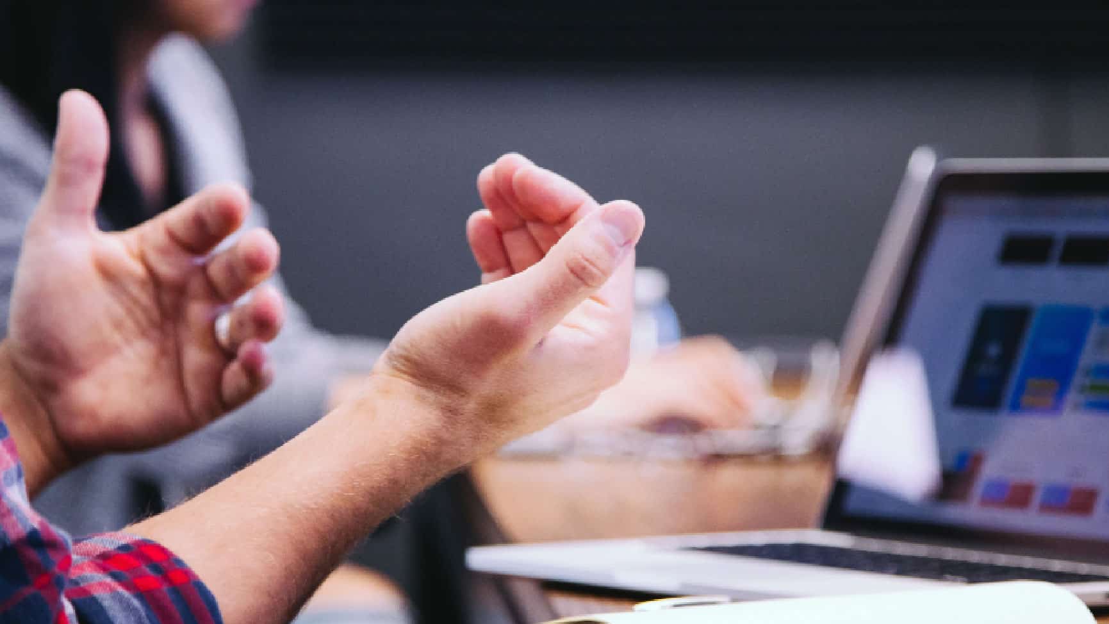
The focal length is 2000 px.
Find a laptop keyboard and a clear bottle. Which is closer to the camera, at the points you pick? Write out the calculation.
Laptop keyboard: pixel (931, 565), depth ≈ 104.3 cm
Clear bottle: pixel (653, 312), depth ≈ 205.5 cm
Comparison: 104.3 < 205.5
Closer to the camera: laptop keyboard
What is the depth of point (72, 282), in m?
1.162
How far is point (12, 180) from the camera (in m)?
1.668
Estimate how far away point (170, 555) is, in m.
0.837
